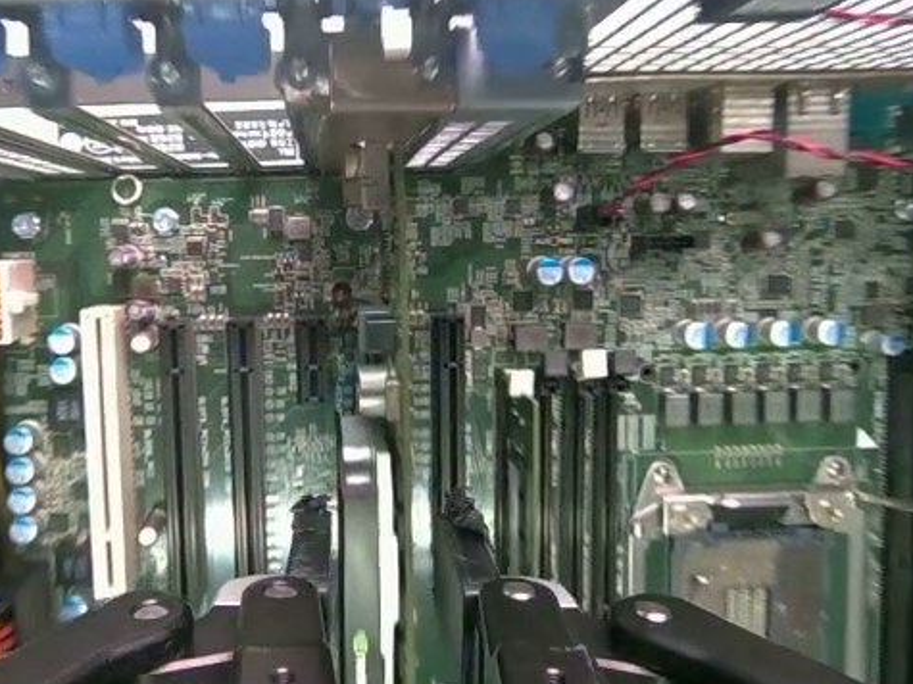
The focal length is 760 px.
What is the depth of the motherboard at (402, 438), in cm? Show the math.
True size ≈ 27.2 cm
Edge pixels: (13, 489), (888, 375)
Size in the image = √((888 − 13)² + (489 − 375)²) = 882 px
Depth = focal length × true size / size in the image = 760 × 27.2 / 882 = 23.4 cm
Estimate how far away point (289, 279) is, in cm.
23.0
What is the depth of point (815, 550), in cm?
23.7
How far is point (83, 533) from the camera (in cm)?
23.1
